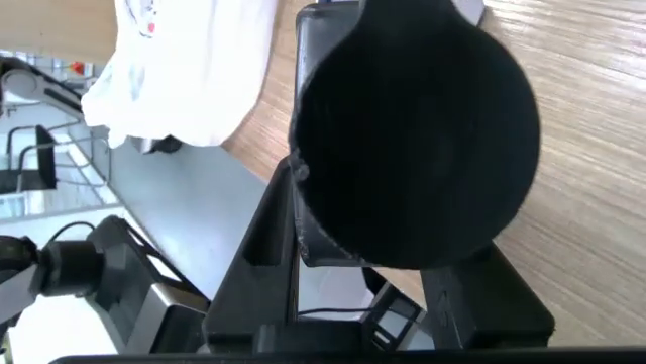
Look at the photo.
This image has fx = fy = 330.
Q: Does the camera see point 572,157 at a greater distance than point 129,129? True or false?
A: False.
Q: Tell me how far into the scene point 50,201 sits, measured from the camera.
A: 250.3 centimetres.
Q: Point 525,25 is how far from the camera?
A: 20.9 centimetres.
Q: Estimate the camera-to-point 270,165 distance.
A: 37.1 centimetres.
